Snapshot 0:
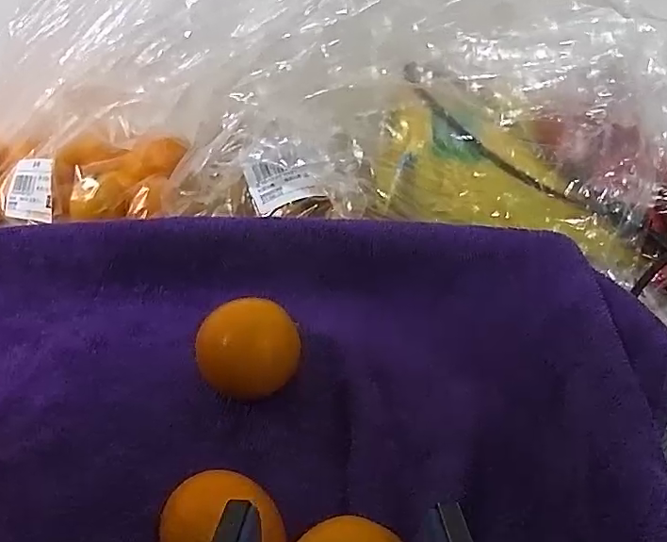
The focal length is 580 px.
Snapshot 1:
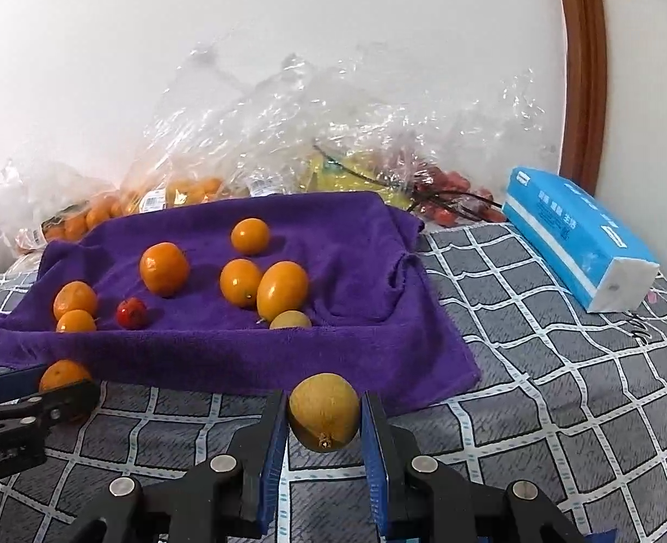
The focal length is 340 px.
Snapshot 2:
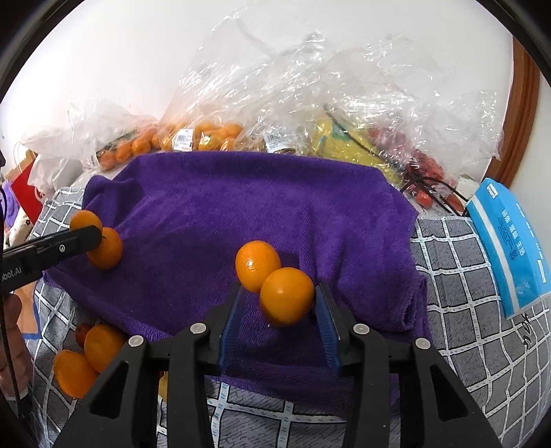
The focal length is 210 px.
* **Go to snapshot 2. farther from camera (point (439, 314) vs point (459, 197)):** point (459, 197)
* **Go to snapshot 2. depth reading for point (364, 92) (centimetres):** 20.4
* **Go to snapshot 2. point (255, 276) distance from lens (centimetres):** 13.6
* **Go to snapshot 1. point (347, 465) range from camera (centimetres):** 12.8
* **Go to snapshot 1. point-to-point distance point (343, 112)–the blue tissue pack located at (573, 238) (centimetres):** 26.9
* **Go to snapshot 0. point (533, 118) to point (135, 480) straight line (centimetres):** 21.9
